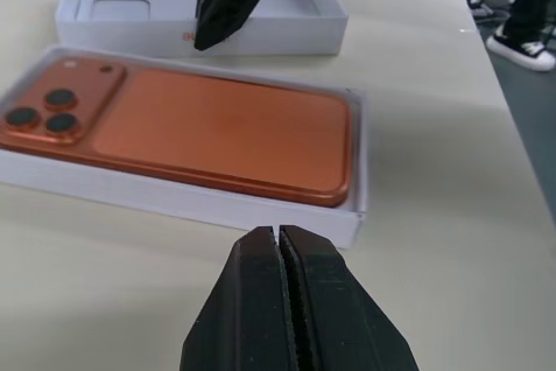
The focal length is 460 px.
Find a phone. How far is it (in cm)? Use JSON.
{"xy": [122, 133], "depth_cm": 19.7}
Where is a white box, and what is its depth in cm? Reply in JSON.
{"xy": [120, 6], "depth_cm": 33.0}
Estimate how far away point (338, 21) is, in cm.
28.4
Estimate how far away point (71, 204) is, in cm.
20.2
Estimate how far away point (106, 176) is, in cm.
18.7
